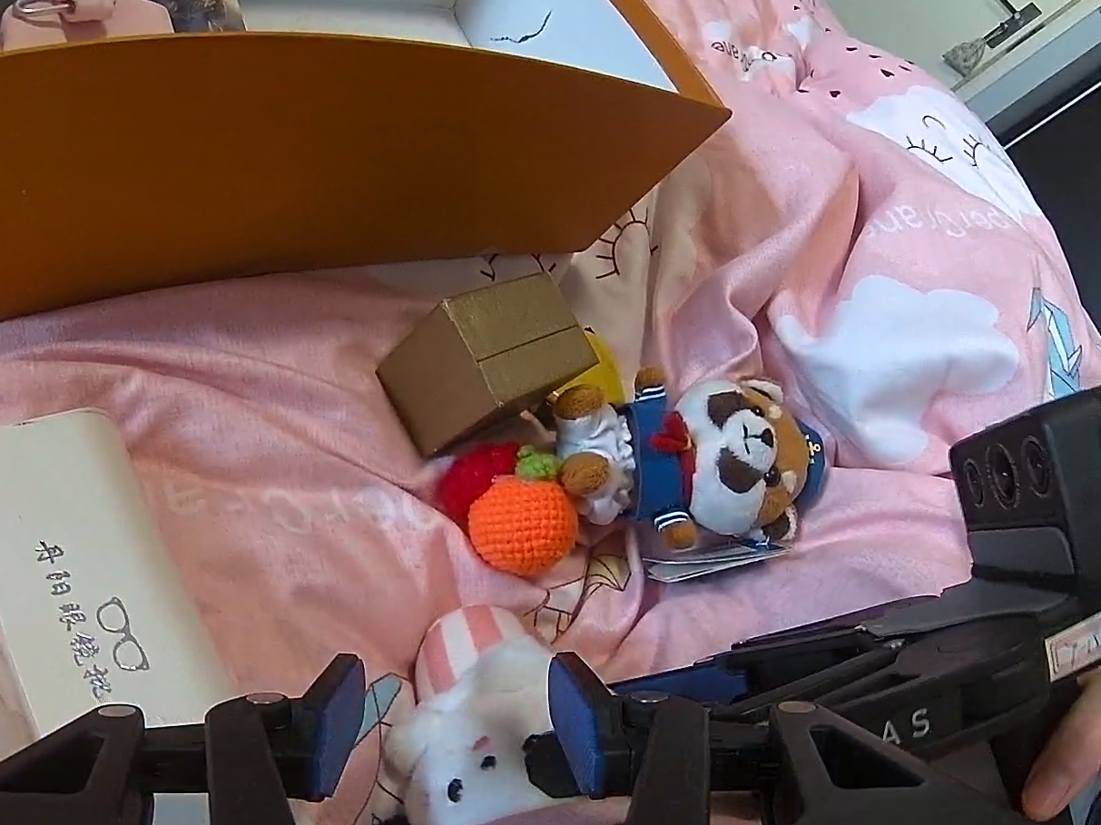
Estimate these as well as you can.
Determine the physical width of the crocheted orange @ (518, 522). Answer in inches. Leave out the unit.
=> 1.7
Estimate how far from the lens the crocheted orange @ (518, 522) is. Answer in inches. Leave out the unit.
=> 10.0
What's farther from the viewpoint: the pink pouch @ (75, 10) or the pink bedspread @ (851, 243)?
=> pink bedspread
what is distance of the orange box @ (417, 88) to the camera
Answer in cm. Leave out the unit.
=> 17.8
